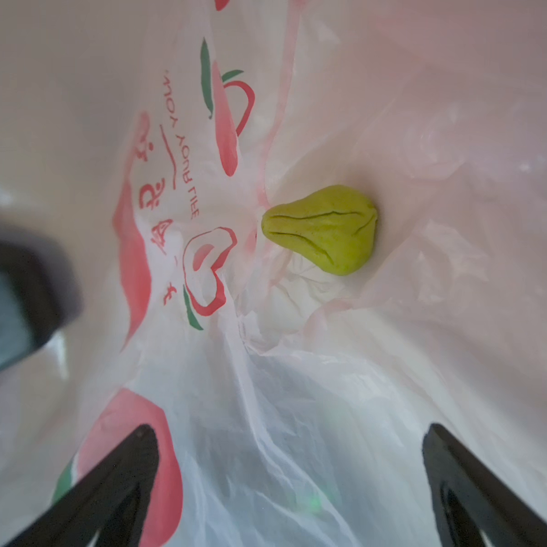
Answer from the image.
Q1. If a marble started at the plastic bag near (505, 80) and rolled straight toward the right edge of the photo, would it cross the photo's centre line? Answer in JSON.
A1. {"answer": "no"}

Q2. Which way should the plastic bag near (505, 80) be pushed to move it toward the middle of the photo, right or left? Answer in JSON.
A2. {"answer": "left"}

